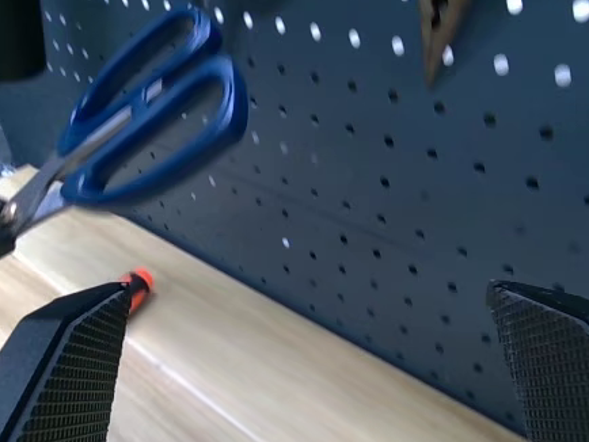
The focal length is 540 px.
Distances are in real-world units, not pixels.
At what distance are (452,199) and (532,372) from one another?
0.183 meters

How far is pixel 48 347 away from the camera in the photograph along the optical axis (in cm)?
6.9

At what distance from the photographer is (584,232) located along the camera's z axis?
0.767 ft

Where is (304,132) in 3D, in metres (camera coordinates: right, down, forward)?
(0.005, -0.051, 0.311)

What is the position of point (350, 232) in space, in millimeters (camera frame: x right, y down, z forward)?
(33, 7, 325)

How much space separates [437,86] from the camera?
0.246m

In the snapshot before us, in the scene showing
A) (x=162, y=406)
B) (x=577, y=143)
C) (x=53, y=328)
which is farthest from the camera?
(x=162, y=406)

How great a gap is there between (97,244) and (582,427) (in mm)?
457

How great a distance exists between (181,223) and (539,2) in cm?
32.2

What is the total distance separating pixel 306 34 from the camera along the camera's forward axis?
27.9cm

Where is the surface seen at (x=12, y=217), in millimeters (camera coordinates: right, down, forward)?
(-111, -1, 203)

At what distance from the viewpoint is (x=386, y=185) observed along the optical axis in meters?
0.293

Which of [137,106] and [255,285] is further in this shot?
[255,285]

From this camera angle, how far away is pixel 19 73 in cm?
37.1

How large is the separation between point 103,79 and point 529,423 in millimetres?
182

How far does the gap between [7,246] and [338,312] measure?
0.226m

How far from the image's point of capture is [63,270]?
1.477 feet

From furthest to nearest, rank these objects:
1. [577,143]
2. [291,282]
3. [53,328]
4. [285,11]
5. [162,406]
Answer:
[291,282]
[162,406]
[285,11]
[577,143]
[53,328]

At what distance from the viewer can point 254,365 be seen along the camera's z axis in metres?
0.354

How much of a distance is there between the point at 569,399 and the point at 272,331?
309 millimetres

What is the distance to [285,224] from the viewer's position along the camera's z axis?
363mm

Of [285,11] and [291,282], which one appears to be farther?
[291,282]

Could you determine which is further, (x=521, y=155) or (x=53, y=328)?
(x=521, y=155)
